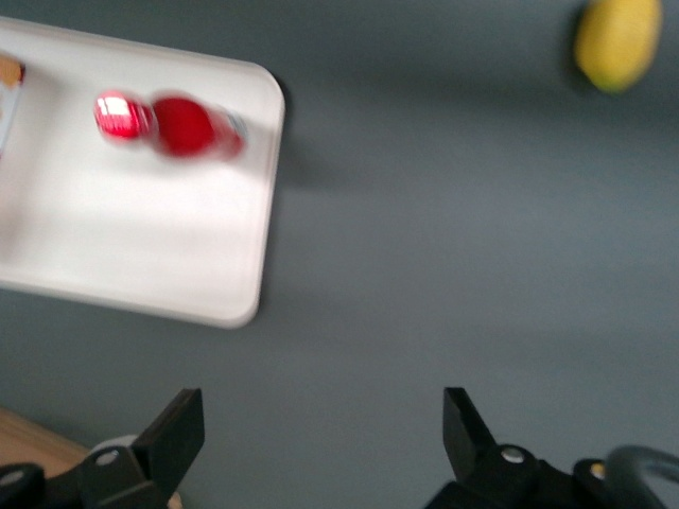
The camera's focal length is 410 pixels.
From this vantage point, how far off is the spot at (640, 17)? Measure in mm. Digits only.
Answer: 330
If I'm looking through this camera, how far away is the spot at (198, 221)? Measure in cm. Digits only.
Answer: 42.9
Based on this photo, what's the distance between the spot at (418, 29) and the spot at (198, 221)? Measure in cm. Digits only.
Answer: 29.1
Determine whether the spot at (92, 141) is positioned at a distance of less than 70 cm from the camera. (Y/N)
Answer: Y.
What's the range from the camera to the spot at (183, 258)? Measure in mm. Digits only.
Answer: 437
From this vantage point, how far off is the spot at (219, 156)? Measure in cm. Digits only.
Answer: 39.5
